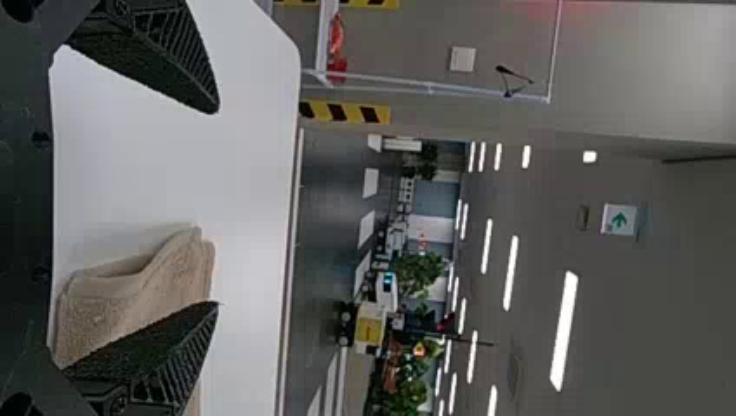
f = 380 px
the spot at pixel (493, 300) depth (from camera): 737.4 centimetres
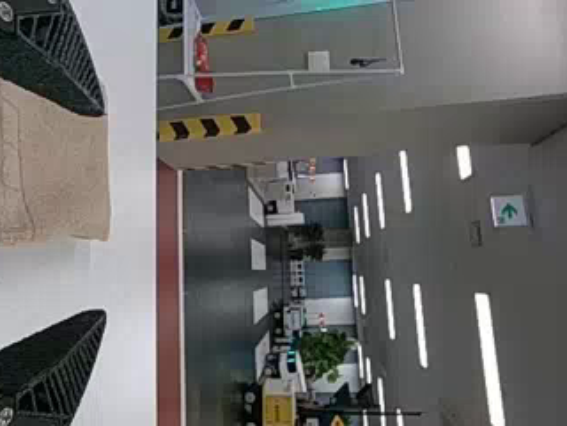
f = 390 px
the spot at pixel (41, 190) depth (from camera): 30.0 centimetres
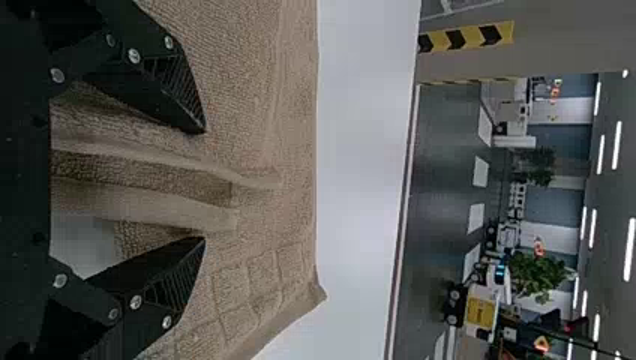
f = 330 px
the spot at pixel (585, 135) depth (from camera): 1139.8 centimetres
